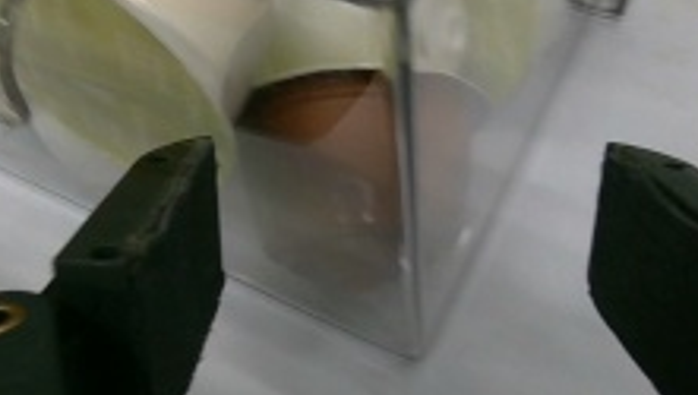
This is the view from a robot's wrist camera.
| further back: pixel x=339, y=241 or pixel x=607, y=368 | pixel x=607, y=368 |
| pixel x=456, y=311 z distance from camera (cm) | 15.2 |
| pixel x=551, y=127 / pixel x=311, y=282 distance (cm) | 8.1 |
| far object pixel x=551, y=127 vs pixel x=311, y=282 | pixel x=551, y=127 |
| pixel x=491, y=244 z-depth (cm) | 16.1 |
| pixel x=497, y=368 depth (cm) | 14.4 |
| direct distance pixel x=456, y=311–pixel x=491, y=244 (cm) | 1.9 |
